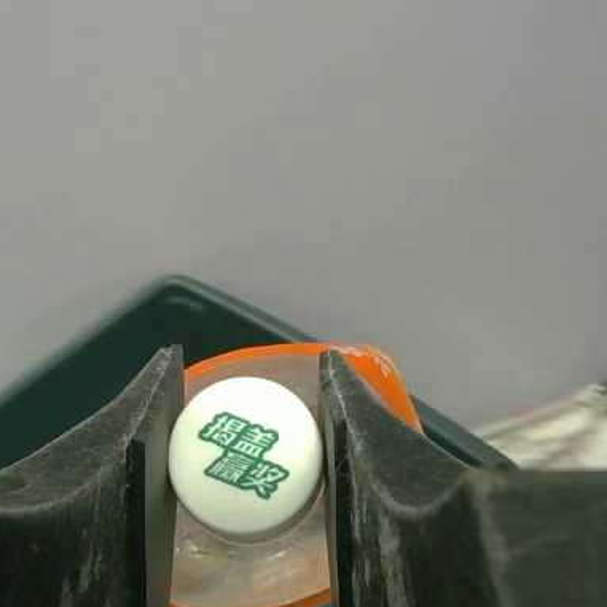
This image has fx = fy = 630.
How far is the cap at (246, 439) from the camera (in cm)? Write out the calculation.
True size ≈ 3.1 cm
Edge pixels: (246, 378), (246, 542)
Size in pixels = 542 − 378 = 164 px
Distance from the camera = focal length × true size / size in pixels = 630 × 3.1 / 164 = 11.9 cm
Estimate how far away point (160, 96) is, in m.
0.433
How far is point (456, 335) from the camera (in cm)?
62.9
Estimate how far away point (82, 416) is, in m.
0.467
